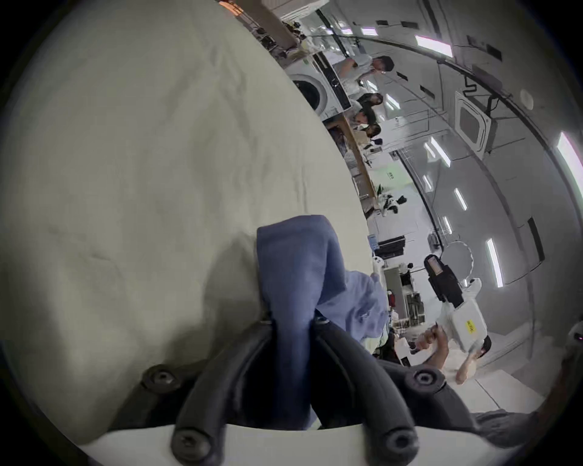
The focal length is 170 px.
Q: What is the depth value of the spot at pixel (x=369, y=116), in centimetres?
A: 181.4 centimetres
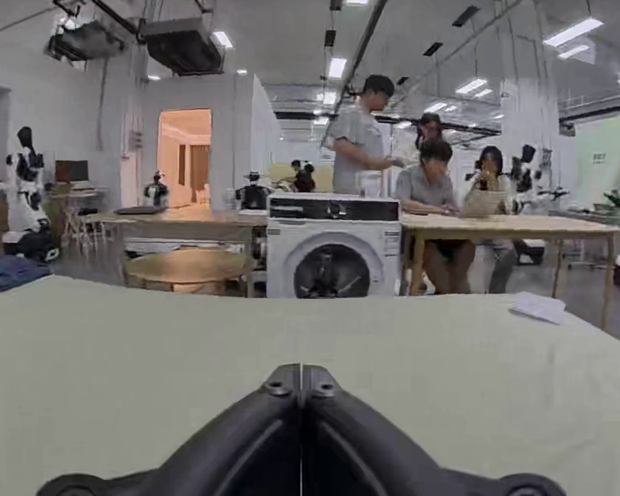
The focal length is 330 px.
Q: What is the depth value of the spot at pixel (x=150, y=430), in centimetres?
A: 36.6 centimetres
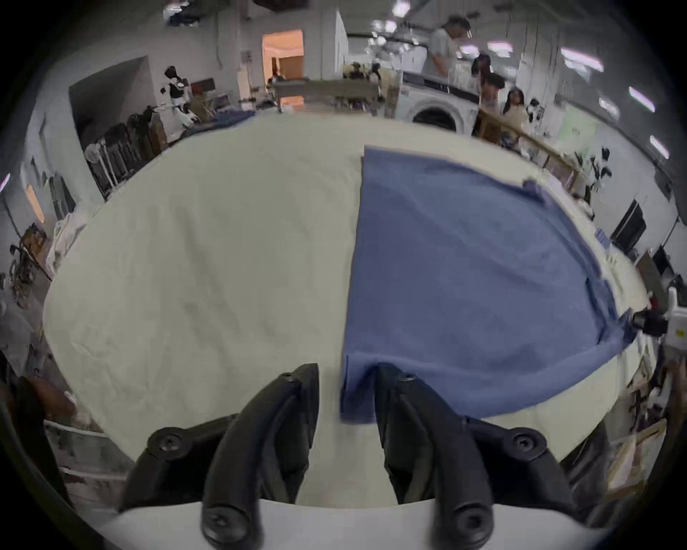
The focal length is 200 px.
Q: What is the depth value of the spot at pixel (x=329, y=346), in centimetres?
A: 15.7 centimetres
